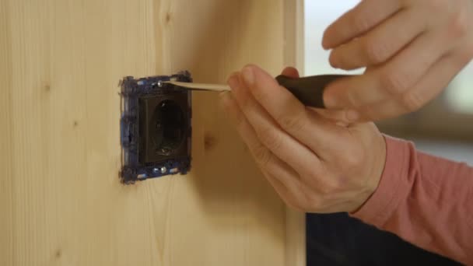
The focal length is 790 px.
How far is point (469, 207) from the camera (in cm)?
65.3
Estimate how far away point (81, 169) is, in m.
0.52
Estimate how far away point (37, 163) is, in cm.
49.4
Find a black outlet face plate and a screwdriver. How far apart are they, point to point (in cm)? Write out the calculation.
Black outlet face plate: at (155, 127), depth ≈ 56.3 cm
Screwdriver: at (294, 85), depth ≈ 49.5 cm
Offset in the image plane ≈ 9.8 cm
Depth offset = 56.3 − 49.5 = 6.8 cm
Distance = √(offset in the image plane² + depth offset²) = √(9.8² + 6.8²) = 11.9 cm
